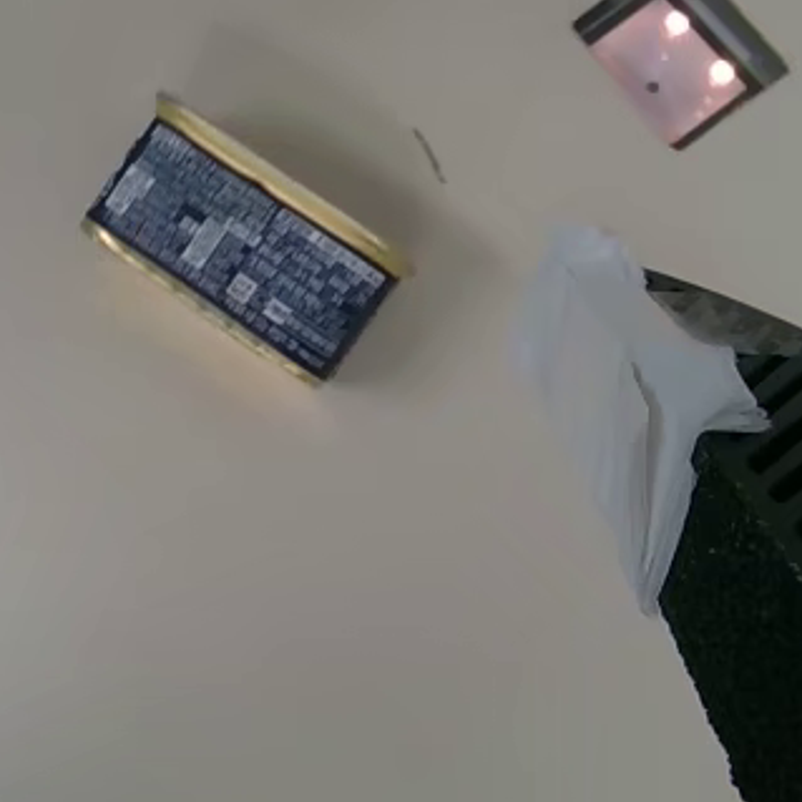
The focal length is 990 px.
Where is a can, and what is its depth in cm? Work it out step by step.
Location: (245, 247)
Opposite edges: (121, 161), (368, 325)
Size in pixels = √((368 − 121)² + (325 − 161)²) = 296 px
Physical size ≈ 9.3 cm
Distance from the camera = focal length × physical size ÷ size in pixels = 990 × 9.3 ÷ 296 = 31.1 cm
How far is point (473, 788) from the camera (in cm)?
32.7
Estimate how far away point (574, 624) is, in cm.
33.1
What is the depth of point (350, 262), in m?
0.300
